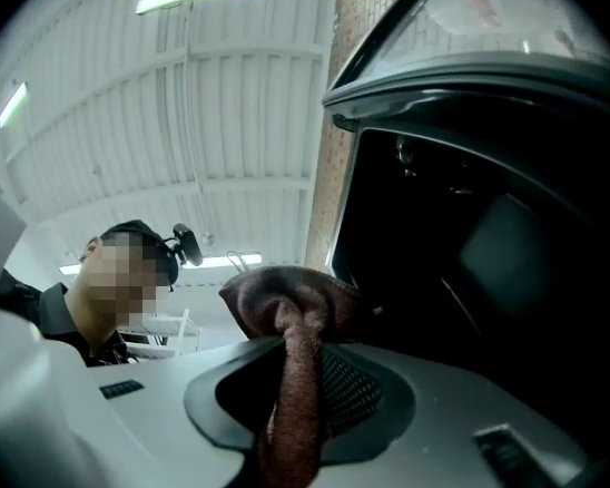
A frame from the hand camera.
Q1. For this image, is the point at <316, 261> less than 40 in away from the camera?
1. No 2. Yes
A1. 1.

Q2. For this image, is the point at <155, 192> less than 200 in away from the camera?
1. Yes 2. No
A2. 1.

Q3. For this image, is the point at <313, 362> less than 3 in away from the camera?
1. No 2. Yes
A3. 1.

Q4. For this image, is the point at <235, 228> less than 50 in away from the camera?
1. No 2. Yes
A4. 1.

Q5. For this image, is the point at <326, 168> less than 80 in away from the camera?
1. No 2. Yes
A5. 2.

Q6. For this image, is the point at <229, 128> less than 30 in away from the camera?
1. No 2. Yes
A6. 1.

